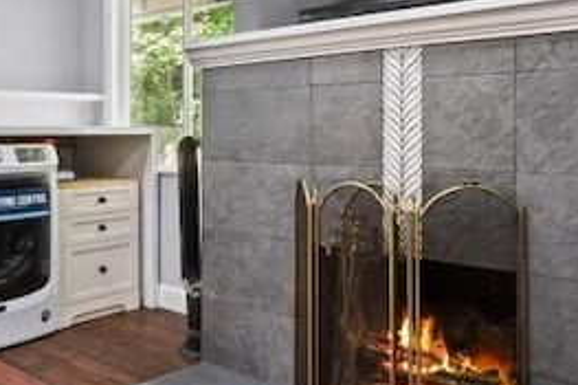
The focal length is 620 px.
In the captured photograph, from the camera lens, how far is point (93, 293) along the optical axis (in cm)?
339

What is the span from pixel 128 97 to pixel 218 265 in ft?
5.99

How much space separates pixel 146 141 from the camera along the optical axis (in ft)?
11.7

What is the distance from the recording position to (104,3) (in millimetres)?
3983

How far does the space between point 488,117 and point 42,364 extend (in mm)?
2141

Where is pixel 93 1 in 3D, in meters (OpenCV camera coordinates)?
(-1.33, -1.30, 4.07)

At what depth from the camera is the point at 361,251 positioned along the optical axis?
2048 millimetres

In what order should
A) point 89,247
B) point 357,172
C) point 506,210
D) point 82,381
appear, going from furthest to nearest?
point 89,247 > point 82,381 > point 357,172 > point 506,210

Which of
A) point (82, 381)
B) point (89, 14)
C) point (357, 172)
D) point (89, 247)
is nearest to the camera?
point (357, 172)

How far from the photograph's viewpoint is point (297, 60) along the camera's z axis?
233 centimetres

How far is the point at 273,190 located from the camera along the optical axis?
2.47 m

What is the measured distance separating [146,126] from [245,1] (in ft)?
3.77

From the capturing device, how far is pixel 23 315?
2.99 meters

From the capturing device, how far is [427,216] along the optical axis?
1961 mm

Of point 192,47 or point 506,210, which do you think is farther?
point 192,47

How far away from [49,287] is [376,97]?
1.93 metres

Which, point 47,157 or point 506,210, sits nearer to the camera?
point 506,210

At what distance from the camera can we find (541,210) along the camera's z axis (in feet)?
5.94

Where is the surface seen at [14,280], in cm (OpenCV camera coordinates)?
(-129, 40, 294)

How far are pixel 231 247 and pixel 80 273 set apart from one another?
1.11 meters

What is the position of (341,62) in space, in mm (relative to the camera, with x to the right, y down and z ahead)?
(185, -469, 2195)

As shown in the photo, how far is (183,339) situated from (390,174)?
1.54 metres

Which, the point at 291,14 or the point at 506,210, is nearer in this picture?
the point at 506,210
